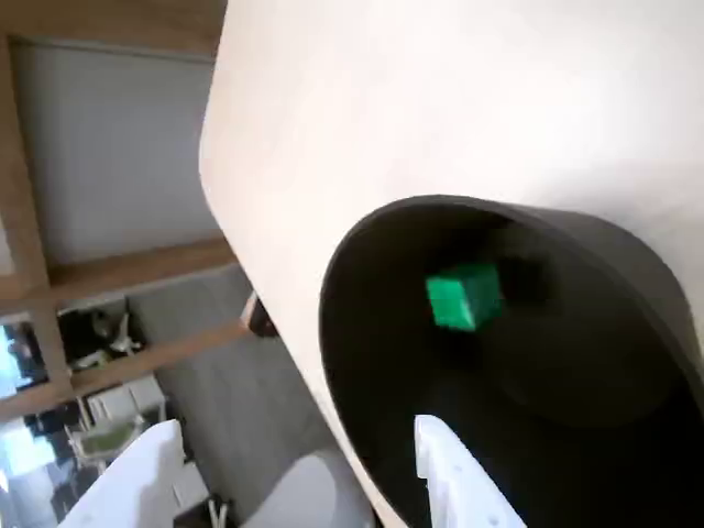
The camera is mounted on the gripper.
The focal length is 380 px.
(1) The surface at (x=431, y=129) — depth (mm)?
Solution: Approximately 212 mm
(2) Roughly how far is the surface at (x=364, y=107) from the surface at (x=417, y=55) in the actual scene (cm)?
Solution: Approximately 4.3 cm
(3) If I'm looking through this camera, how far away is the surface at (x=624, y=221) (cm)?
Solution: Approximately 15.7 cm
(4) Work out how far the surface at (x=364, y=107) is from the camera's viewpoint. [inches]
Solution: Approximately 9.6 in
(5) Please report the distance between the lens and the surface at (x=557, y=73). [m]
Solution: Approximately 0.164 m
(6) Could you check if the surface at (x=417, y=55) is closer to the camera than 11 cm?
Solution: No
